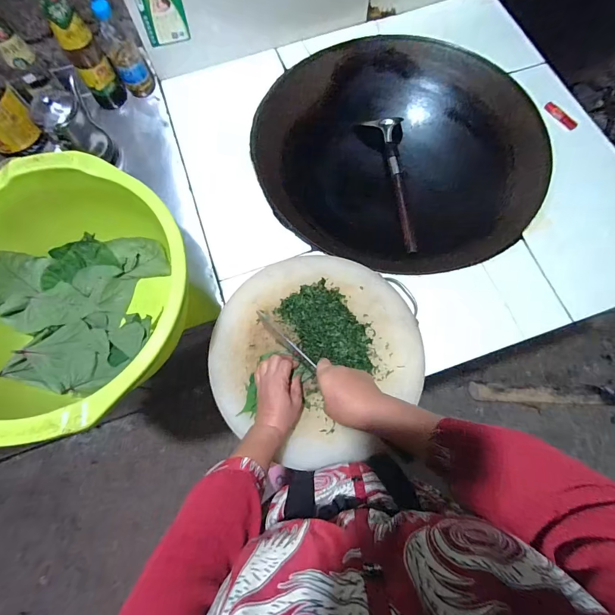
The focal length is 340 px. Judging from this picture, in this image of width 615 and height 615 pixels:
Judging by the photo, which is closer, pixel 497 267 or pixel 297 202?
pixel 497 267

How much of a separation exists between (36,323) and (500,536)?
2.324 feet

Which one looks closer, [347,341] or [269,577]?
[269,577]

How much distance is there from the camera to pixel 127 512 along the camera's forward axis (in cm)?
120.0

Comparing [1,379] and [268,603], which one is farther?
[1,379]

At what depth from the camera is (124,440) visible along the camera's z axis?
4.088 feet

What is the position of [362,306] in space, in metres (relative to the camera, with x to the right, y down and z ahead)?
(0.100, -0.003, 0.630)

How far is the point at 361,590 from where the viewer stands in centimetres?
20.3

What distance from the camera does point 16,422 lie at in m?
0.399

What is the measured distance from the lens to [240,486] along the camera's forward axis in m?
0.394

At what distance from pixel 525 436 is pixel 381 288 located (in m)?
0.346

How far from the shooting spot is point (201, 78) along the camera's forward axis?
0.842 m

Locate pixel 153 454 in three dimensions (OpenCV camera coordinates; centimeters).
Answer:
(-56.6, 53.9, 123.8)

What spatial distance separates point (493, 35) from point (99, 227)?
42.11 inches

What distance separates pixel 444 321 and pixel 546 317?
17.2 cm

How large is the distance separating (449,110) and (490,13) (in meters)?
0.296

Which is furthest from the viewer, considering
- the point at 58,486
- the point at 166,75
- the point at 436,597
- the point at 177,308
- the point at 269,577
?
the point at 58,486

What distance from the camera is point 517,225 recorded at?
707 mm

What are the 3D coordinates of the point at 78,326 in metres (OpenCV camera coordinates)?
(-0.408, 0.034, 0.596)

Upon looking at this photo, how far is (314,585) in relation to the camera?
0.681 feet

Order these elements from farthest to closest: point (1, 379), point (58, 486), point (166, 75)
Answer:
point (58, 486) > point (166, 75) > point (1, 379)

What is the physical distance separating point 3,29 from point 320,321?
2.485 ft

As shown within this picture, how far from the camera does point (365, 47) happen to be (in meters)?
0.843
